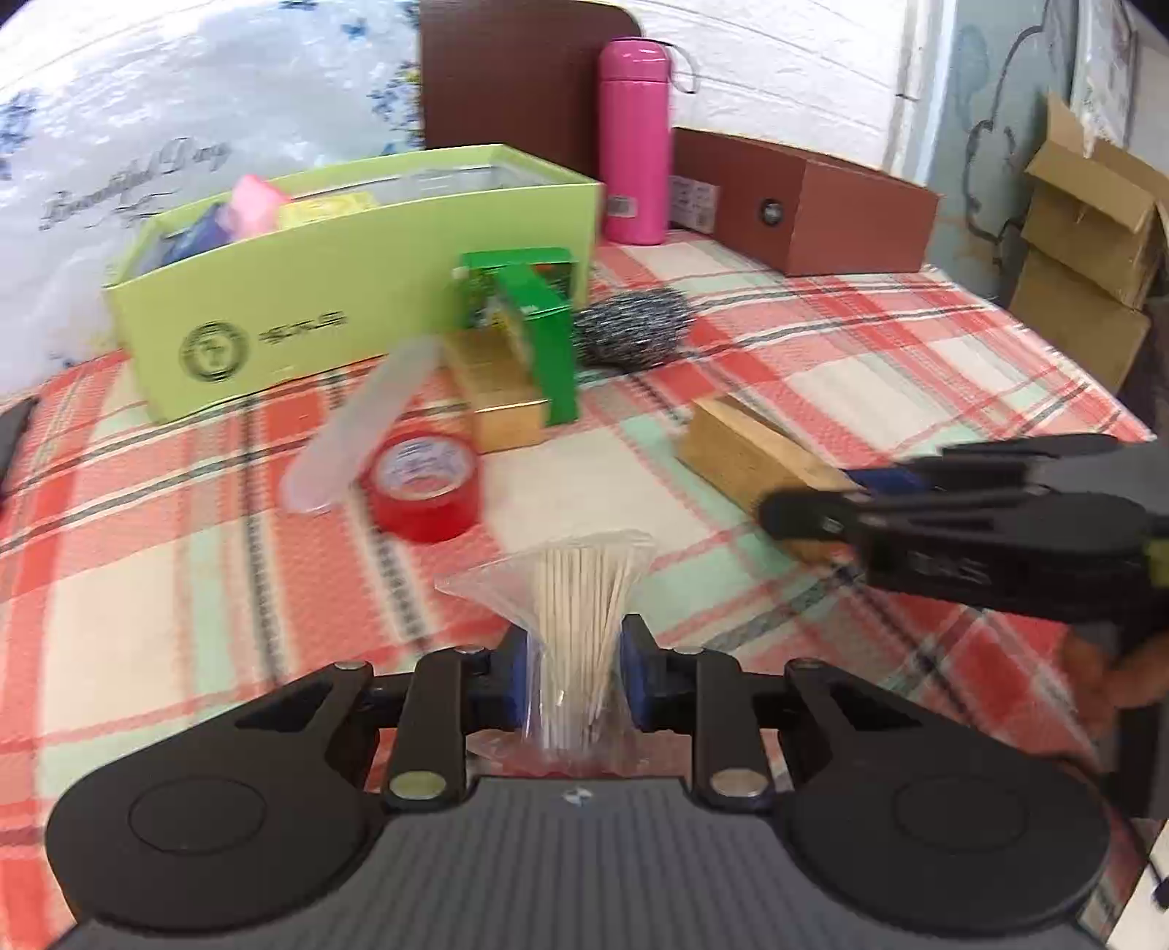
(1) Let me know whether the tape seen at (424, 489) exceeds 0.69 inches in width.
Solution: yes
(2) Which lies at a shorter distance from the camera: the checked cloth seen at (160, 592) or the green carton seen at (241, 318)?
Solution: Of the checked cloth seen at (160, 592) and the green carton seen at (241, 318), the camera is closer to the checked cloth.
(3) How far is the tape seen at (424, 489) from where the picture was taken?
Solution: The picture puts the tape seen at (424, 489) at a depth of 7.5 inches.
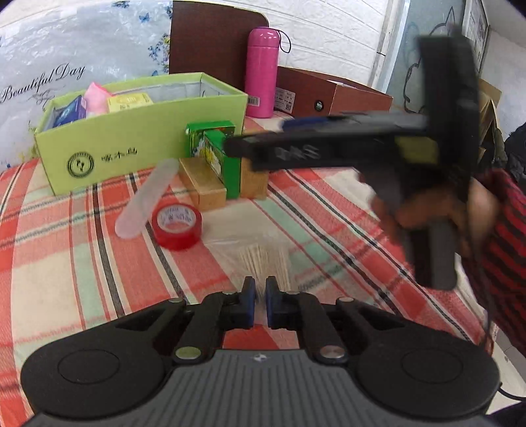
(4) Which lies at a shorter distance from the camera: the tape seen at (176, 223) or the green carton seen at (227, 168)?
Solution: Of the tape seen at (176, 223) and the green carton seen at (227, 168), the camera is closer to the tape.
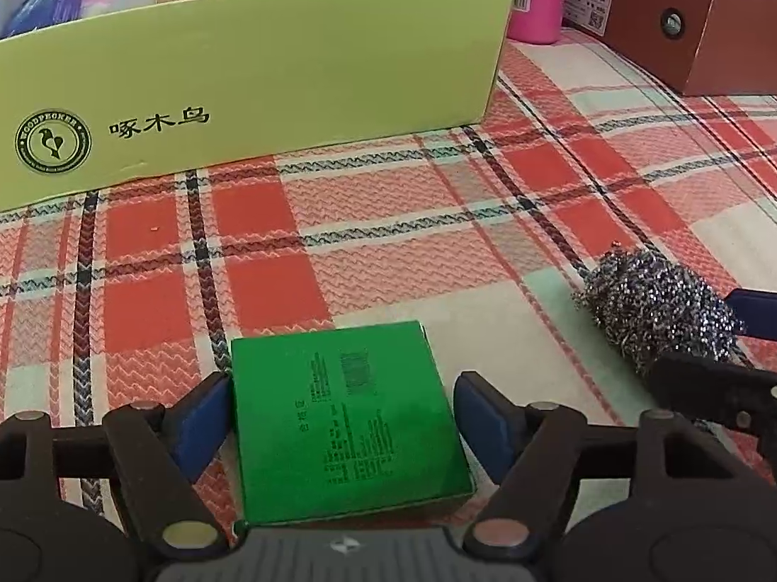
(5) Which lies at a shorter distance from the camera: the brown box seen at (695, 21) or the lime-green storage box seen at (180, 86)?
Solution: Of the brown box seen at (695, 21) and the lime-green storage box seen at (180, 86), the camera is closer to the lime-green storage box.
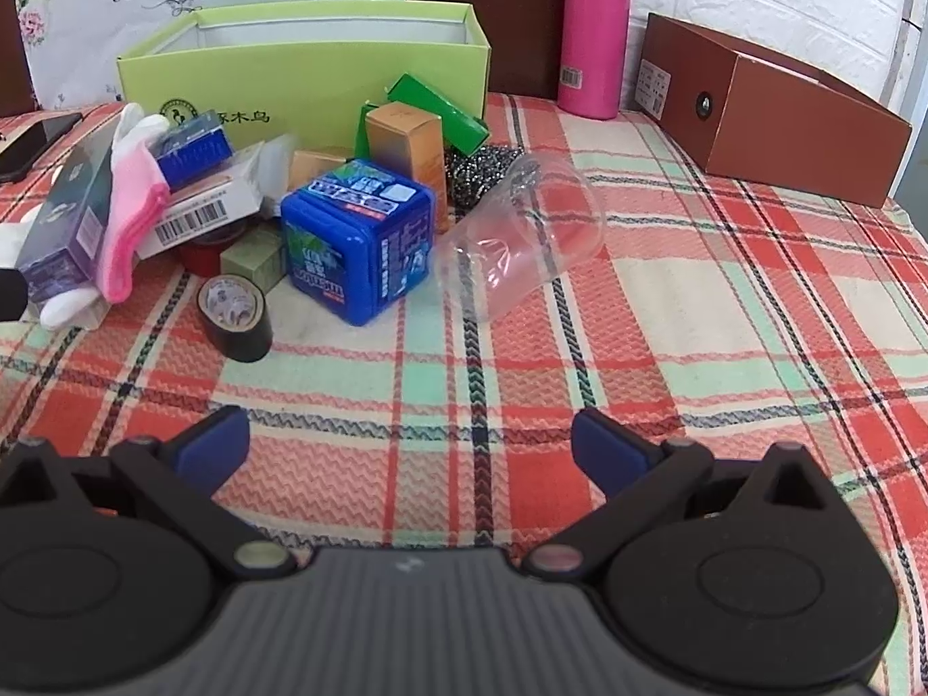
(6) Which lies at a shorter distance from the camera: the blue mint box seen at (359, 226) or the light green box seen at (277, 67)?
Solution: Of the blue mint box seen at (359, 226) and the light green box seen at (277, 67), the camera is closer to the blue mint box.
